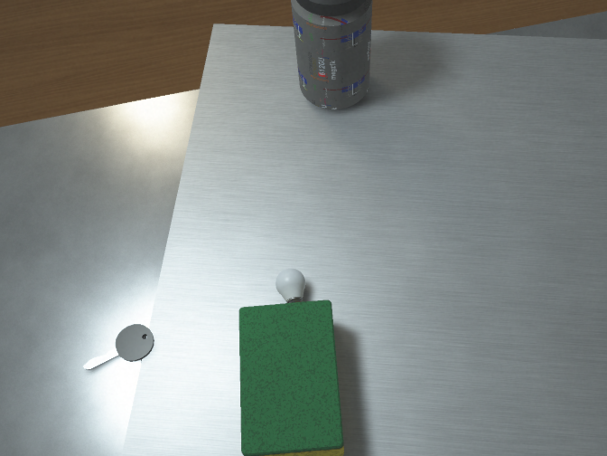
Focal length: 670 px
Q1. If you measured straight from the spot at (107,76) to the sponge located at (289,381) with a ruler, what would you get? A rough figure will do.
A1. I get 155 cm.

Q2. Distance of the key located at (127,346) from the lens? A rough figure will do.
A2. 49 cm from the camera.

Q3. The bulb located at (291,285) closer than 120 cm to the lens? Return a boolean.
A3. true

